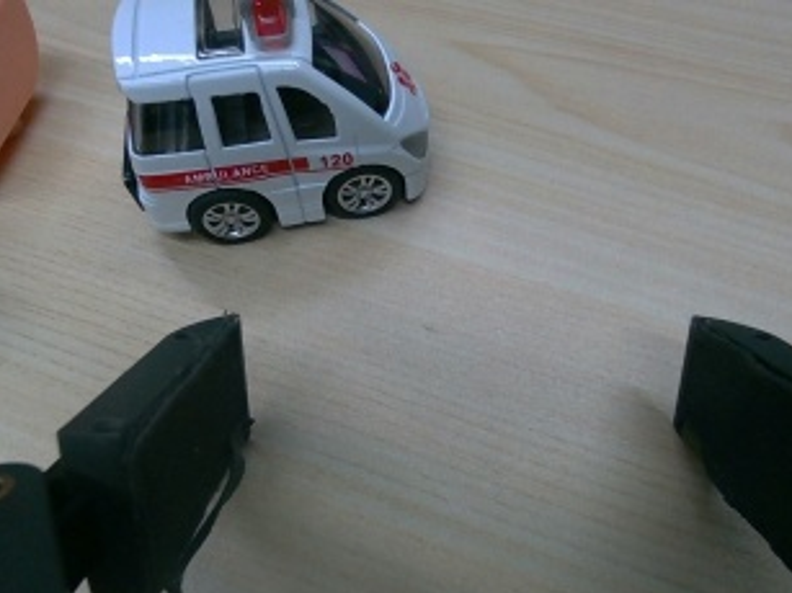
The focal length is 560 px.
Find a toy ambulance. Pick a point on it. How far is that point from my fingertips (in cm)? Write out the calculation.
Where the fingertips would meet: at (458, 341), depth ≈ 11.2 cm
Toy ambulance: at (269, 109), depth ≈ 10.0 cm
Ahead = object depth − fingertip depth = 10.0 − 11.2 = -1.2 cm
Right of the fingertips ≈ -3.5 cm
Down from the fingertips ≈ -4.2 cm
Total distance = √(ahead² + right² + down²) = √((-1.2)² + (-3.5)² + (-4.2)²) = 5.6 cm
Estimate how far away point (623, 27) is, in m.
0.160
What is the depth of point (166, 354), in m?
0.075
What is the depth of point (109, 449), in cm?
5.7
